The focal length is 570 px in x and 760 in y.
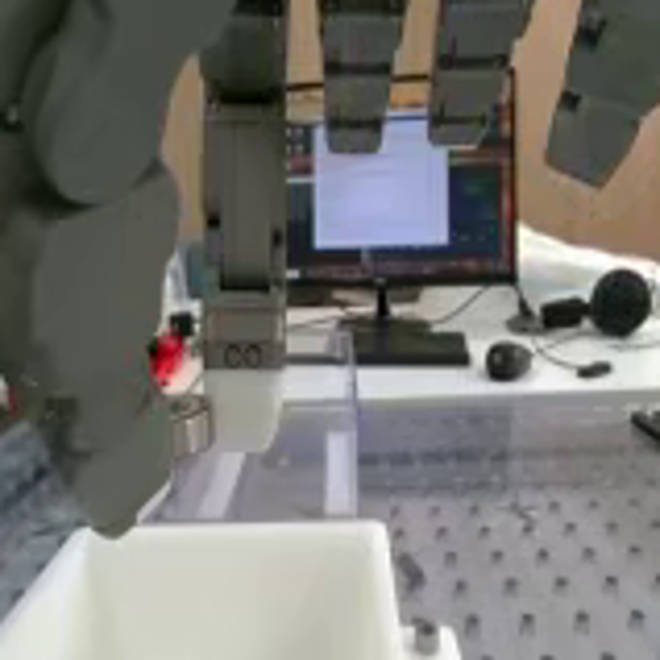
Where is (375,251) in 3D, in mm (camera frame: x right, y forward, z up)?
(92, 1148, 119)

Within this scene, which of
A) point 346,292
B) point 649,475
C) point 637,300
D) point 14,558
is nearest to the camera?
point 14,558

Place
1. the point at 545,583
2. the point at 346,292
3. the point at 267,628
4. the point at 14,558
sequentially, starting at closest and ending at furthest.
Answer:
the point at 267,628 < the point at 545,583 < the point at 14,558 < the point at 346,292

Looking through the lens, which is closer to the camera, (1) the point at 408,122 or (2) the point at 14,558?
(2) the point at 14,558

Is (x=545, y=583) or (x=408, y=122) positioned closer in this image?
(x=545, y=583)

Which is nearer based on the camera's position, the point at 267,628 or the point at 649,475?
the point at 267,628

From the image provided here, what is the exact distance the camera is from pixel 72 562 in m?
0.189

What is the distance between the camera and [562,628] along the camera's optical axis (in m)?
0.244

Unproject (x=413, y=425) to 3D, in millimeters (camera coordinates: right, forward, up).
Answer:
(71, 483, -61)

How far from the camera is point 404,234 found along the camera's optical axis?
1.140m

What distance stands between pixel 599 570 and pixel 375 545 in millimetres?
154

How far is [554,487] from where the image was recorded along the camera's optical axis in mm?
367

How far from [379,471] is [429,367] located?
1.814 feet

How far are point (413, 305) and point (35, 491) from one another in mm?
1056

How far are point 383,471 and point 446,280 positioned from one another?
0.768 metres

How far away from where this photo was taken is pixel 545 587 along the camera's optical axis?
10.63 inches

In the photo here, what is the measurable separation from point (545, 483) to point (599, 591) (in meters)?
0.111

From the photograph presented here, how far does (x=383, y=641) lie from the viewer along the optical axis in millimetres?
170

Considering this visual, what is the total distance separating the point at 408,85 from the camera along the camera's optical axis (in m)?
1.140

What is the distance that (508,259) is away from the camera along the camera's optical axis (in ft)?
3.645

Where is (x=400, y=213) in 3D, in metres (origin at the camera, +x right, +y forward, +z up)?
(0.141, 1.142, 0.174)

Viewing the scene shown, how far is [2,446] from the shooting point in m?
0.473

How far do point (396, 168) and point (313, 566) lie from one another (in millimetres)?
1005
